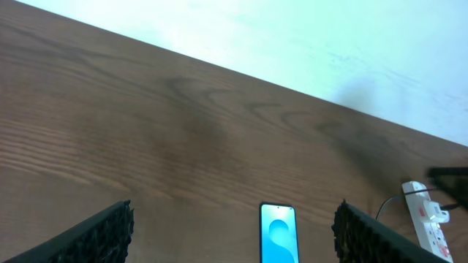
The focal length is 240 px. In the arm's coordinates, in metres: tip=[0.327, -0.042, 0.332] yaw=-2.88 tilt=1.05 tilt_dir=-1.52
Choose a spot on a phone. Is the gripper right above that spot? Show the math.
Phone: pixel (278, 229)
Going straight down, the gripper lands at: (159, 261)
Offset right in the picture: about 0.208 m
Offset up in the picture: about 0.057 m
Picture right, in the arm's axes = (cos(yaw), sin(yaw)) = (cos(-2.88), sin(-2.88)) = (-0.966, -0.259)
Picture up, in the arm's axes = (-sin(yaw), cos(yaw)) = (0.259, -0.966)
Move = offset right * picture right + offset up * picture up = 0.208 * (-0.966, -0.259) + 0.057 * (0.259, -0.966) = (-0.186, -0.109) m
Goal = tip + move = (0.327, -0.042) + (-0.186, -0.109) = (0.141, -0.151) m
Length of the move = sqrt((-0.186)^2 + (-0.109)^2) = 0.216 m
Lined up (within 0.02 m)? 0.216 >= 0.02, so no
